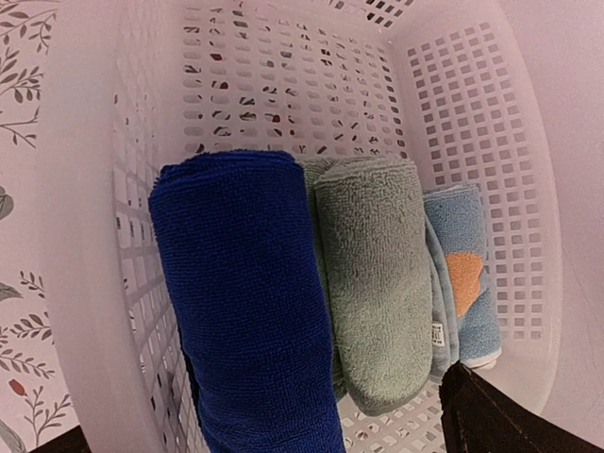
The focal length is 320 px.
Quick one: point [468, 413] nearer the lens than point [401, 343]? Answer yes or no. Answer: yes
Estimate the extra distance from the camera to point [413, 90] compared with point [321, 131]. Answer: 3.9 cm
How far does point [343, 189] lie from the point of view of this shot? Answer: 14.2 cm
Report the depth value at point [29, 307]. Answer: 11.1 cm
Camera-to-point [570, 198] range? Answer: 18.0 cm
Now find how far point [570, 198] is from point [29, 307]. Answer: 33.9 cm
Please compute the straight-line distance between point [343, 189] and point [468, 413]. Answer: 10.3 cm
